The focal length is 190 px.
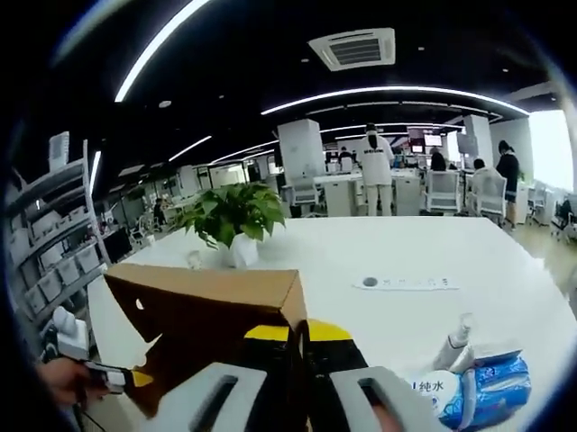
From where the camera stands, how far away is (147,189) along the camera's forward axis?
171.33 inches

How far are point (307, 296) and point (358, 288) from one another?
13.1 cm

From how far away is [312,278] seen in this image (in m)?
0.540

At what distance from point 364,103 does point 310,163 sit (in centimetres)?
231.0

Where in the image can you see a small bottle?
(454, 346)

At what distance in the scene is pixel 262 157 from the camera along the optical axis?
17.784 feet

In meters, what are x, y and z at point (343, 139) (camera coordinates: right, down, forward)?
(1.454, -2.954, 5.488)

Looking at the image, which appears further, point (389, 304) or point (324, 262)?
point (324, 262)

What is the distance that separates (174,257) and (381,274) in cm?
98.0

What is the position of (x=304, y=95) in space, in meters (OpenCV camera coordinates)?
(0.119, -2.856, 3.252)

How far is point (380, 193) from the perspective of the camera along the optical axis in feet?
8.506

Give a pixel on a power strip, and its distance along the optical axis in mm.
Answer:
(406, 283), 425 mm

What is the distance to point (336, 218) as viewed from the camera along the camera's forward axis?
106.6cm

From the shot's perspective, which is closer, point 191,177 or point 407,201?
point 407,201

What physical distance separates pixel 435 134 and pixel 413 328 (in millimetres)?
3475

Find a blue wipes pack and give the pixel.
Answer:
(479,382)

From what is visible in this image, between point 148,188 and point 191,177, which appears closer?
point 148,188

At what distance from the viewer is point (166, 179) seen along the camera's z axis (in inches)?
187.99

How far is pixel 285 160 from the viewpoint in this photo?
17.352 feet

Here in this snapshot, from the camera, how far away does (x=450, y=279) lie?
15.05 inches
